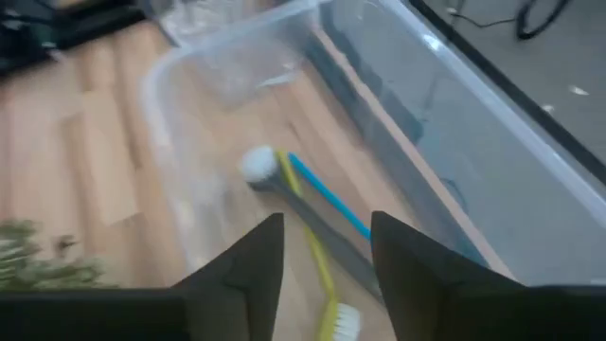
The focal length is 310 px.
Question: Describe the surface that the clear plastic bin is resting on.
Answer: A light brown wooden surface

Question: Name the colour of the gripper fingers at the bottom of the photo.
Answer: Black

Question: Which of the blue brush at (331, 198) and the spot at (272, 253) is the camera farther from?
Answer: The blue brush at (331, 198).

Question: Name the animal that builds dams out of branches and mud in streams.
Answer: The beaver

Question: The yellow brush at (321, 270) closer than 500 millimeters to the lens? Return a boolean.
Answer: True

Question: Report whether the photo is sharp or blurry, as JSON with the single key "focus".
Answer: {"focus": "blurry"}

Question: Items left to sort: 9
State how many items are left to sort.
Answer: There are 9 items left to sort.

